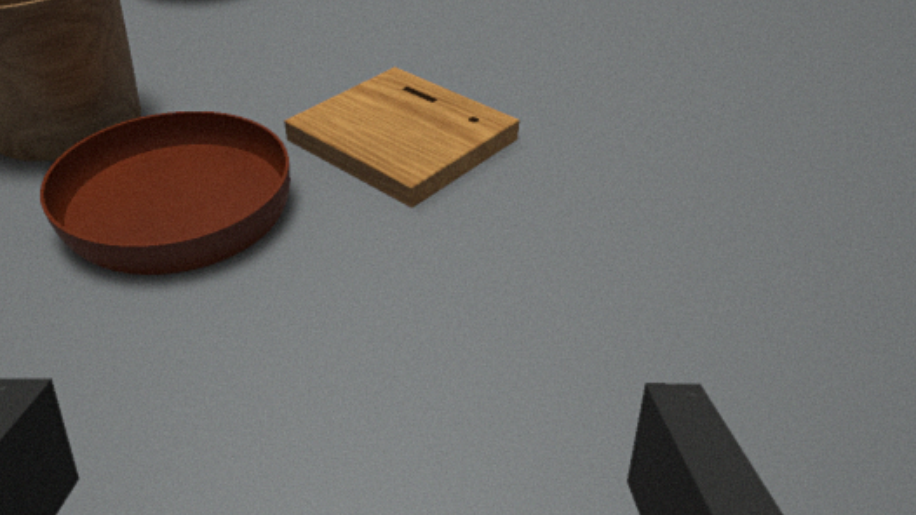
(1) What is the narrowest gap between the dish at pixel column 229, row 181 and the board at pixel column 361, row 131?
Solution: approx. 16 mm
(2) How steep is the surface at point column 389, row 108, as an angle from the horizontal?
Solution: approx. 0 deg
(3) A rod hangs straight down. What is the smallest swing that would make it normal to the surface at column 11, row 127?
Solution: approx. 84 deg
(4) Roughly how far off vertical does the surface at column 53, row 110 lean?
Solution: approx. 6 deg
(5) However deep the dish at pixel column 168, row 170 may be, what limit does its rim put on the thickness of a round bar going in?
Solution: approx. 91 mm
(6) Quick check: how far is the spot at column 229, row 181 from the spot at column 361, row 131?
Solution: approx. 61 mm
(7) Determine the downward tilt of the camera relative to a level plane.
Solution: approx. 40 deg
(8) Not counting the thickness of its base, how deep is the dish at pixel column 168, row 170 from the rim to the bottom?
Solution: approx. 14 mm
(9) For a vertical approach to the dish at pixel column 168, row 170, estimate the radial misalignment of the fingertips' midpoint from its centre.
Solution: approx. 193 mm
